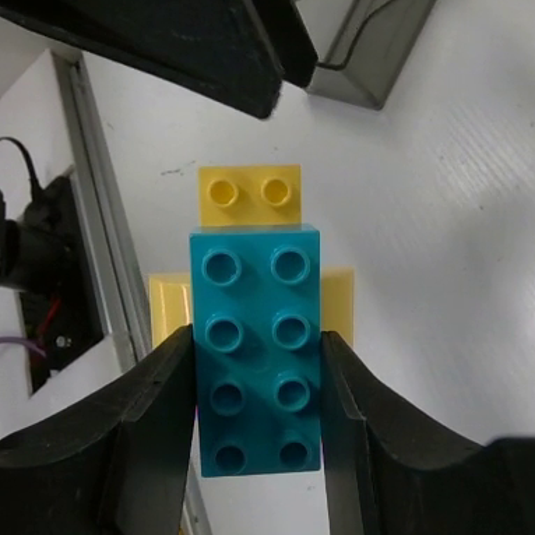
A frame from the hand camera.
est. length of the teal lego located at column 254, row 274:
0.060 meters.
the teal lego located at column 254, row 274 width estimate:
0.029 meters.
